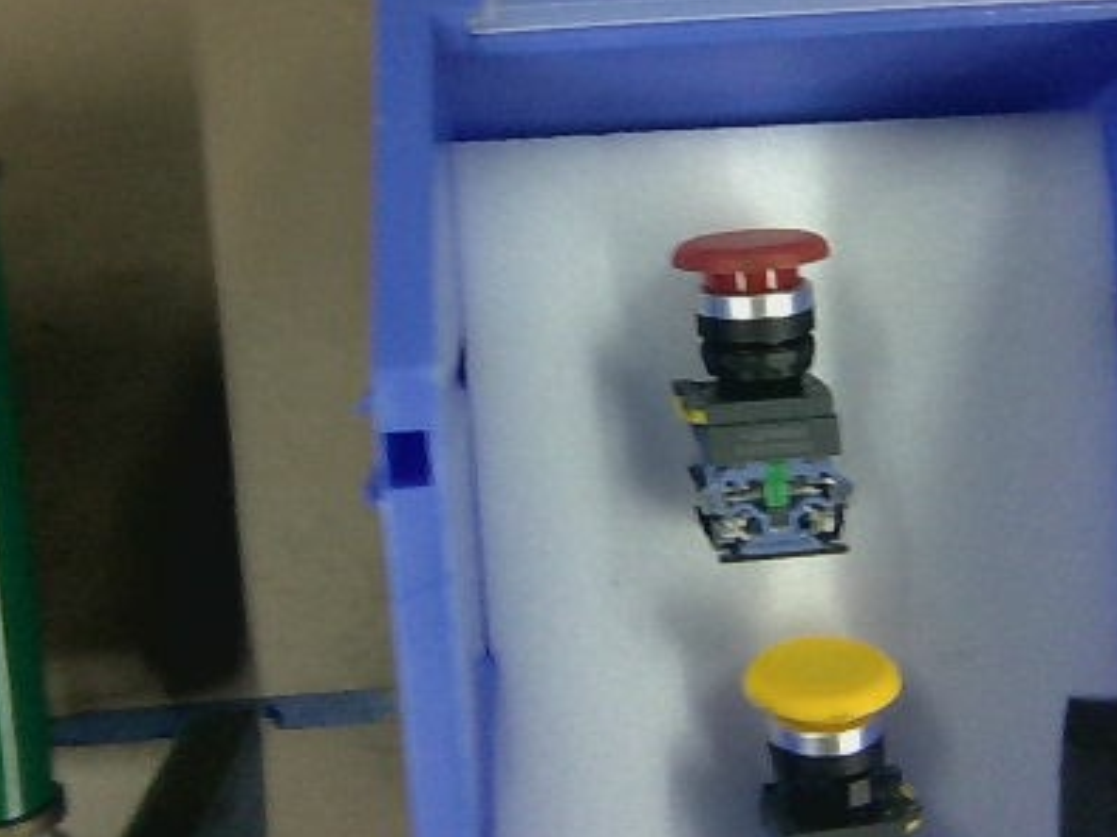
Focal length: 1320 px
Prompt: Is the yellow button at [813, 682] less broad than 20 mm? True or false?
Response: false

Prompt: The red button at [762, 258] remains still. In the picture, must the yellow button at [813, 682] travel down or up to get to it?
Response: up

